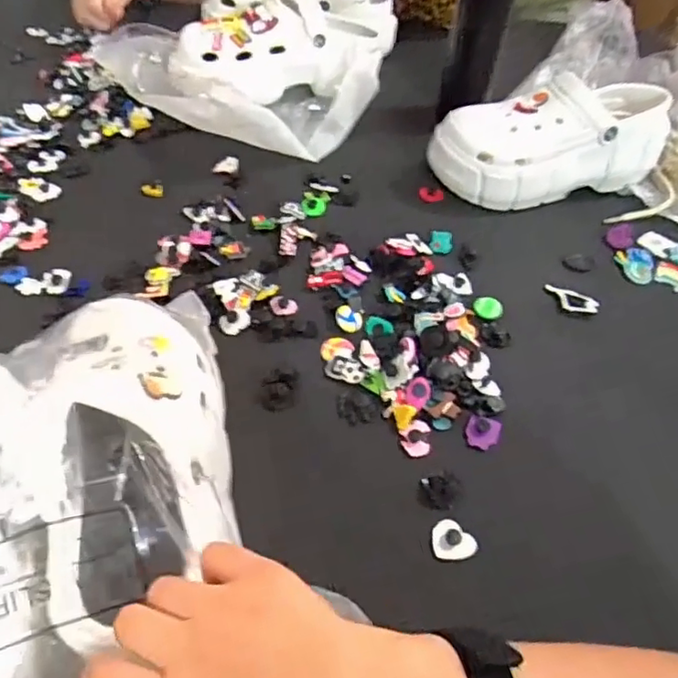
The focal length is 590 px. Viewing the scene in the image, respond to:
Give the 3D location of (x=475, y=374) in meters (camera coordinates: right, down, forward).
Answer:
(0.112, 0.030, 0.488)

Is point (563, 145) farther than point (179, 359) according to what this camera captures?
Yes

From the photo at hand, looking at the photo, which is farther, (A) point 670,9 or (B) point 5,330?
(A) point 670,9

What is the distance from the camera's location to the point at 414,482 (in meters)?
0.433

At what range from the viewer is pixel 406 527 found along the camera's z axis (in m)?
0.412

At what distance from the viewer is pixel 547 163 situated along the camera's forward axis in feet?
1.968

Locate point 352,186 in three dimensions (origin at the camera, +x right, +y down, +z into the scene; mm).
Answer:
(15, -169, 652)

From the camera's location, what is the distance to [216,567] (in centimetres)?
27.5

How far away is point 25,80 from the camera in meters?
0.774

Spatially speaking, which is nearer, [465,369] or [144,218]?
[465,369]

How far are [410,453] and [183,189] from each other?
394 millimetres

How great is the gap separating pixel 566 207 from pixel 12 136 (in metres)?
0.639

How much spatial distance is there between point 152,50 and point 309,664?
0.764 meters

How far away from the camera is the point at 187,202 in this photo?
2.096 feet

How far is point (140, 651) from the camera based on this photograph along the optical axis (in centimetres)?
25.7

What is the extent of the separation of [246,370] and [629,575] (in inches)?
13.28

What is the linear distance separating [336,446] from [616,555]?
0.232m

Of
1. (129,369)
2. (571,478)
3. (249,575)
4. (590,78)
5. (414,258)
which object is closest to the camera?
(249,575)

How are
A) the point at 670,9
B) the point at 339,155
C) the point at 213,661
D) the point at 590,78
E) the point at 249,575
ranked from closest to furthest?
the point at 213,661 → the point at 249,575 → the point at 339,155 → the point at 590,78 → the point at 670,9

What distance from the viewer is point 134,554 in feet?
1.003

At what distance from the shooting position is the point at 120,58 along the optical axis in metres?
0.766

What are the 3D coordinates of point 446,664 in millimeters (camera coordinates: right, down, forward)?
(44, 133, 241)

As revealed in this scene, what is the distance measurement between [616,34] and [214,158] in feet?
1.916
